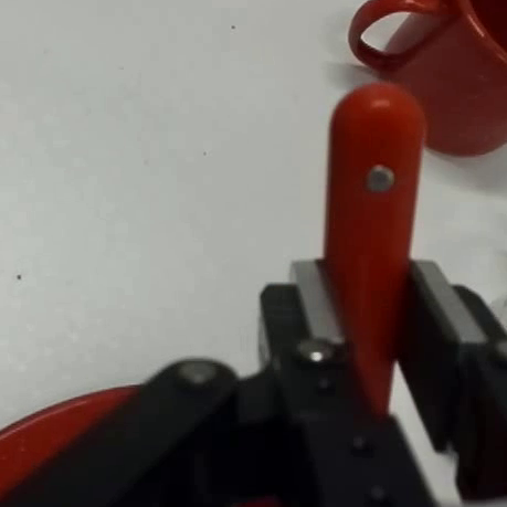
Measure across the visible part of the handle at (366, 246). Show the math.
Actual size ≈ 1.7 cm
Endpoints: (324, 242), (409, 251)
Apparent size = √((409 - 324)² + (251 - 242)²) = 85 px
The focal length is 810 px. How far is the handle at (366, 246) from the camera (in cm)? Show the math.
Depth = focal length × actual size / apparent size = 810 × 1.7 / 85 = 16.2 cm
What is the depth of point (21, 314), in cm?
32.1
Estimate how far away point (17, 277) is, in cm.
32.5
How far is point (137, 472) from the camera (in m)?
0.099
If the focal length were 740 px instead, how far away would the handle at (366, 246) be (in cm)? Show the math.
Depth = focal length × actual size / apparent size = 740 × 1.7 / 85 = 14.8 cm
